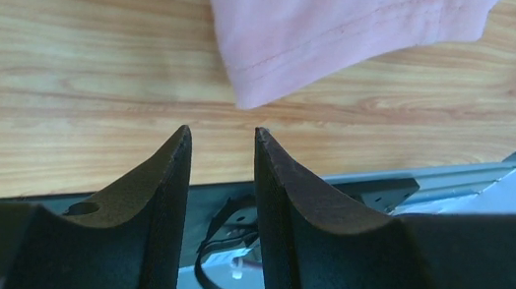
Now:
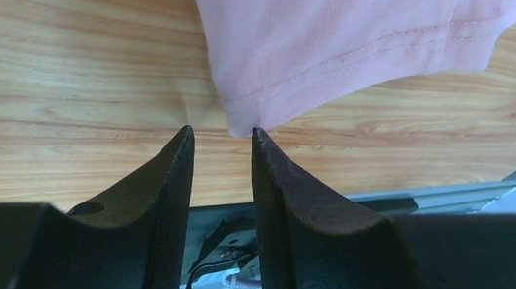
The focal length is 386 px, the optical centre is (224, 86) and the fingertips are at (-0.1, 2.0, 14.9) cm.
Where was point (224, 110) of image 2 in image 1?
[229, 82]
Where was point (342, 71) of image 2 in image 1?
[342, 42]
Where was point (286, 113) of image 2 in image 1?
[289, 85]
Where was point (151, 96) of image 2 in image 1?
[161, 69]
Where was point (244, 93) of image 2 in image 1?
[249, 64]
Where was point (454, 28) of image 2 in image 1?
out of view
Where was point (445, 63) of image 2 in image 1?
[440, 34]
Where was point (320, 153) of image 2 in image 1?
[323, 130]
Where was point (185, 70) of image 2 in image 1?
[193, 42]
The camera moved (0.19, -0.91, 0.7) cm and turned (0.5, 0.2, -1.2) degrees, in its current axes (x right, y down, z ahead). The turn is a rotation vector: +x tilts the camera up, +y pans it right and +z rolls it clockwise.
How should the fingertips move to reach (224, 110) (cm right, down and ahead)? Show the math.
Same point in image 1: (229, 82)
Lens distortion: small
With the camera's turn undone = (229, 82) rotated by (-0.5, -0.2, 1.2) degrees = (228, 85)
Parallax in y = 85 − 110 = -25 px
Pixels from centre = 85 − 86 = -1 px
Depth = (focal length × move down − pixels from centre × move ahead) ÷ parallax = (386 × (-0.91) − (-1) × 0.7) ÷ (-25) = (-351.26 − (-0.7)) ÷ (-25) = -350.56 ÷ (-25) = 14.0 cm
Right of the camera = (x − centre x) × depth ÷ focal length = (224 − 224) × 14.0 ÷ 386 = 0.0 cm
Down from the camera = (y − centre y) × depth ÷ focal length = (110 − 86) × 14.0 ÷ 386 = 0.9 cm
Offset = (right, down, depth) − fingertips = (0.0, 0.9, 14.0) − (-0.1, 2.0, 14.9) = (0.1, -1.1, -0.9) cm
Between the fingers? maybe
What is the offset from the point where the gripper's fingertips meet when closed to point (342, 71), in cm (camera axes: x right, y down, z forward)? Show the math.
Same point in image 1: (342, 42)
Lens distortion: small
With the camera's turn undone = (342, 42) rotated by (-0.5, -0.2, 1.2) degrees = (341, 48)
Parallax in y = 48 − 71 = -23 px
Pixels from centre = 48 − 86 = -38 px
Depth = (focal length × move down − pixels from centre × move ahead) ÷ parallax = (386 × (-0.91) − (-38) × 0.7) ÷ (-23) = (-351.26 − (-26.6)) ÷ (-23) = -324.66 ÷ (-23) = 14.1 cm
Right of the camera = (x − centre x) × depth ÷ focal length = (342 − 224) × 14.1 ÷ 386 = 4.3 cm
Down from the camera = (y − centre y) × depth ÷ focal length = (71 − 86) × 14.1 ÷ 386 = -0.5 cm
Offset = (right, down, depth) − fingertips = (4.3, -0.5, 14.1) − (-0.1, 2.0, 14.9) = (4.4, -2.5, -0.8) cm
Between the fingers? no
